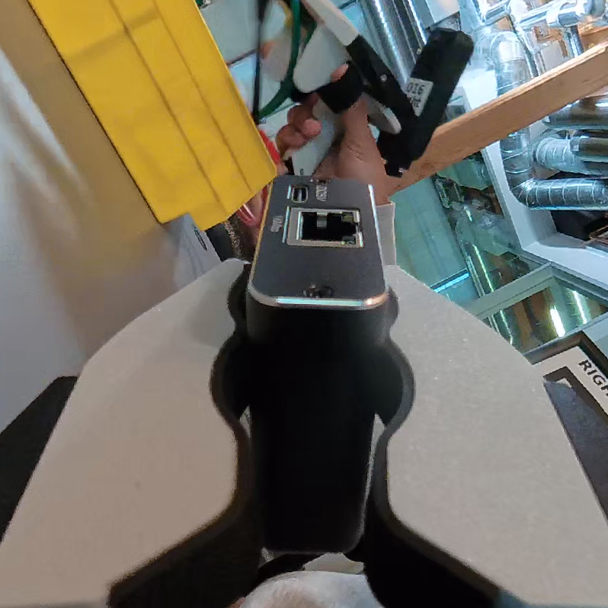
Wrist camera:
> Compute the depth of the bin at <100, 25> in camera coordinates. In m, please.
0.44
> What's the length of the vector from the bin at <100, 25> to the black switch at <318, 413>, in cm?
42
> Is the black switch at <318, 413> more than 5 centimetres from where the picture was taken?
yes
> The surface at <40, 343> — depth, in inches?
8
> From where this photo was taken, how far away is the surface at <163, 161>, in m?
0.47
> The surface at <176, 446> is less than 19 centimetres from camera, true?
yes
